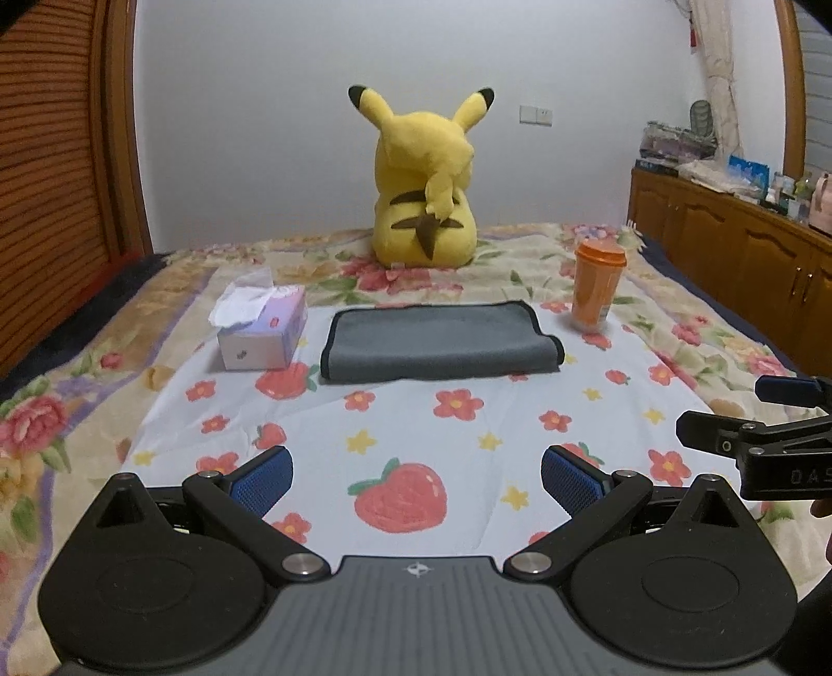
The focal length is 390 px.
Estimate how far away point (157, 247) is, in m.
1.632
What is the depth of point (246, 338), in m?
0.439
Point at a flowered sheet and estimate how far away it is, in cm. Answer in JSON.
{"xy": [143, 348], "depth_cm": 51.2}
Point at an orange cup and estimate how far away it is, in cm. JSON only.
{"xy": [602, 261], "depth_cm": 49.3}
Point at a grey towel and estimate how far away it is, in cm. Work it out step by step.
Position in the image: (420, 341)
Endpoints: (324, 347), (554, 336)
Size in the image = √((554 - 324)² + (347 - 336)²) = 230 px
True size ≈ 29.3 cm
Distance = focal length × true size / size in the image = 390 × 29.3 / 230 = 49.7 cm
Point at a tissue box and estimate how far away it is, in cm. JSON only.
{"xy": [264, 343], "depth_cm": 44.5}
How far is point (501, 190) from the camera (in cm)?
172.1
